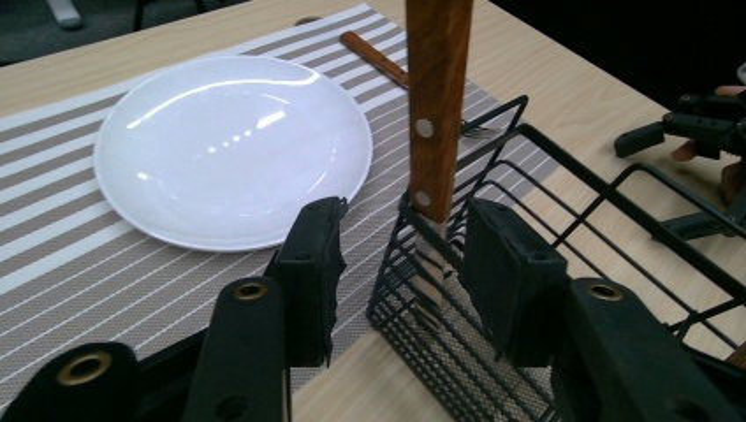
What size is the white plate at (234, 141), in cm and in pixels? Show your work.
Physical span: about 19.6 cm
Opposite edges: (94, 153), (370, 153)
Span in the image = 370 - 94 = 276 px
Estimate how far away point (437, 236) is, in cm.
13.2
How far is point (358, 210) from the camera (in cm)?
28.9
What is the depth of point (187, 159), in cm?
28.9
